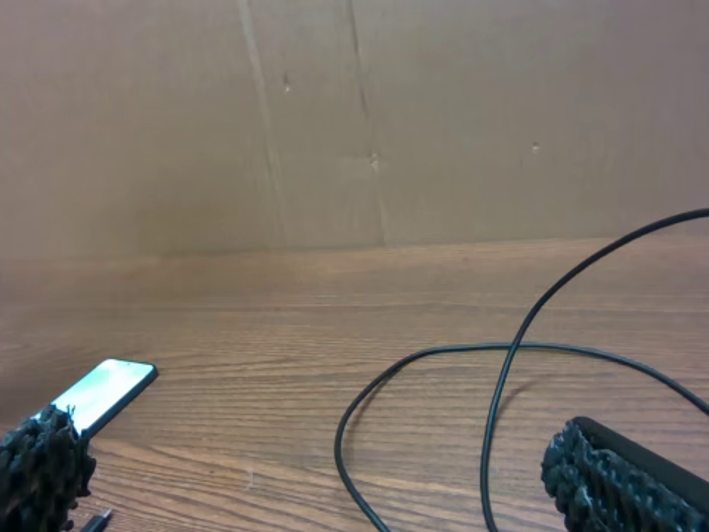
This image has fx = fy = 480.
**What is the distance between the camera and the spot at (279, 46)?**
58.1cm from the camera.

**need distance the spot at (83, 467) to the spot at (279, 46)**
approx 58.1cm

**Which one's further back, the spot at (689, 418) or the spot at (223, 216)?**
The farther one is the spot at (223, 216).

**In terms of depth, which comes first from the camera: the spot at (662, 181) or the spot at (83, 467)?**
The spot at (83, 467), by the look of it.

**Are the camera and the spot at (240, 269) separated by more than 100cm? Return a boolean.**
False

